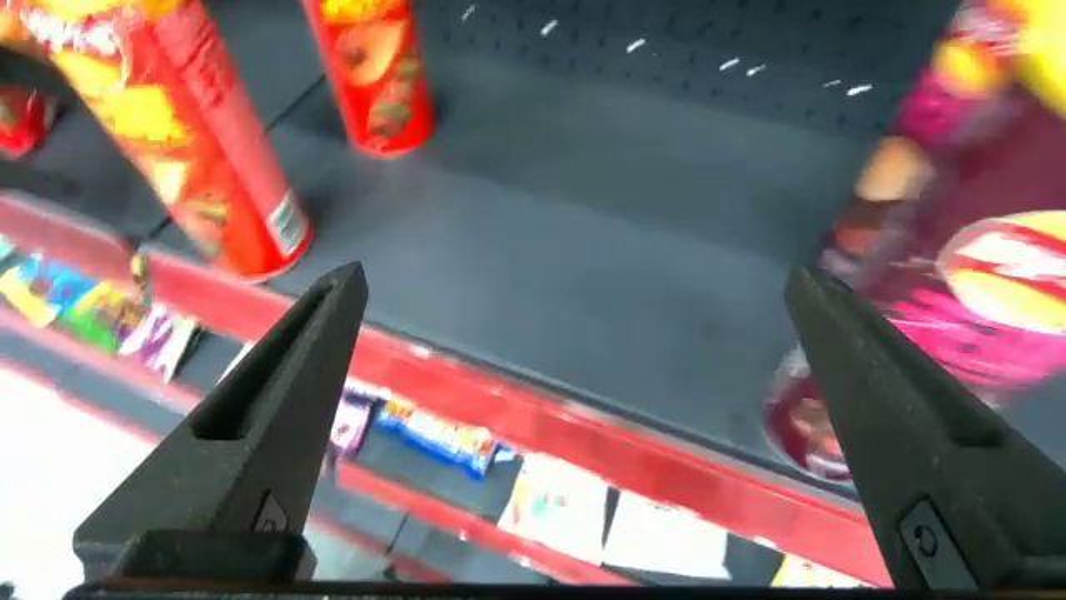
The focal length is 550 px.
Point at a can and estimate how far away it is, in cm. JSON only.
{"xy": [363, 27], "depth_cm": 33.8}
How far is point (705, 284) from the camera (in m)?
0.34
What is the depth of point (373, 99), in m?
0.38
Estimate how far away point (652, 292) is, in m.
0.34
